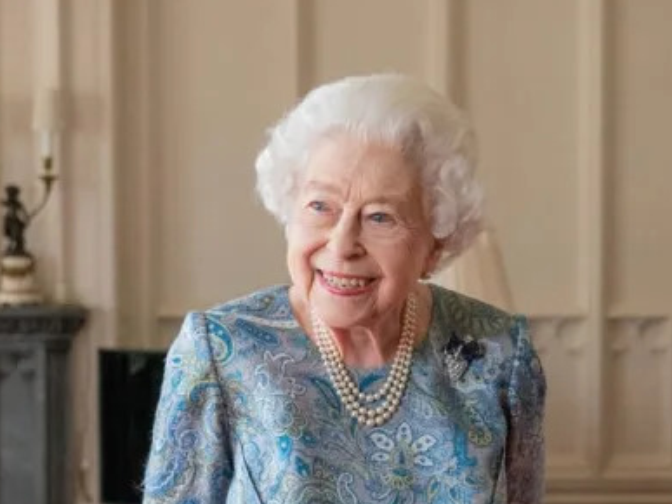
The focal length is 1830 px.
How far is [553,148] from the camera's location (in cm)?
707

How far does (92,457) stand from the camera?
6879 mm

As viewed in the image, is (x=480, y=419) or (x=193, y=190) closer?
(x=480, y=419)

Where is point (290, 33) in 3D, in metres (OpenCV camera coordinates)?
(-0.17, -0.83, 7.00)

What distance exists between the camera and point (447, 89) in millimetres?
7072

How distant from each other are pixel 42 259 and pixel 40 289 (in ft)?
0.39

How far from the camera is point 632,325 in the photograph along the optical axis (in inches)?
278

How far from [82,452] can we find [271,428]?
499 cm

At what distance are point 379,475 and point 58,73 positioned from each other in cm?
499

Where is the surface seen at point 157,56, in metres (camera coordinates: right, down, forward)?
(-0.68, -0.75, 7.04)

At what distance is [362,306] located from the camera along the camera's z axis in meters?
2.03

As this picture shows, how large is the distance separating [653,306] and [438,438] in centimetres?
516

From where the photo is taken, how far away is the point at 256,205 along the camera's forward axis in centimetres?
705

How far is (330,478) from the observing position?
1.98 meters

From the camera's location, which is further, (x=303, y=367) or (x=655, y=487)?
(x=655, y=487)

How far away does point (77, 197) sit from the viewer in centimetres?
686

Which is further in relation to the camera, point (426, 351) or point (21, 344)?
point (21, 344)

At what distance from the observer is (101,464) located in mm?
6641

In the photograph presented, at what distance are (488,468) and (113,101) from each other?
16.4ft

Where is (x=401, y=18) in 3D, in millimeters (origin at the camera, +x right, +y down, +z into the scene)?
(253, -893, 7055)

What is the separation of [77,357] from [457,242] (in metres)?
4.88
